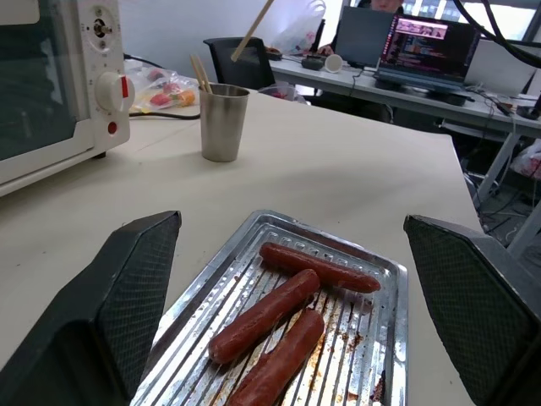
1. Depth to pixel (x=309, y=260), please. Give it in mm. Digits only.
264
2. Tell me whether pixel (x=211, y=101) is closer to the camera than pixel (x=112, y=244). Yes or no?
no
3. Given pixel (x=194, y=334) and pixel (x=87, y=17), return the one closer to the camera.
pixel (x=194, y=334)
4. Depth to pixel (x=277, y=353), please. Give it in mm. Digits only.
191
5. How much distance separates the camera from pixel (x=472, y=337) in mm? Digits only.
70
